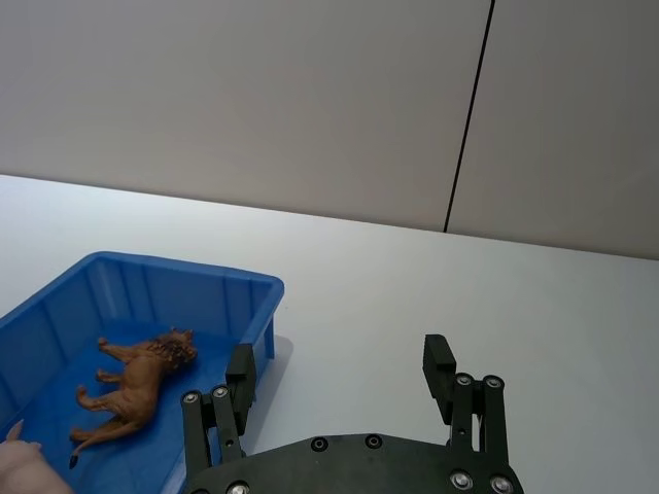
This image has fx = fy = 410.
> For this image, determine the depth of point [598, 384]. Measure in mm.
353 mm
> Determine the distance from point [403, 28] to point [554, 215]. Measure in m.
0.31 m
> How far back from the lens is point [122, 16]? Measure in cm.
52 cm
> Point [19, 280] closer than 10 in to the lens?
no
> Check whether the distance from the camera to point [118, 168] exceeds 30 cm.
yes
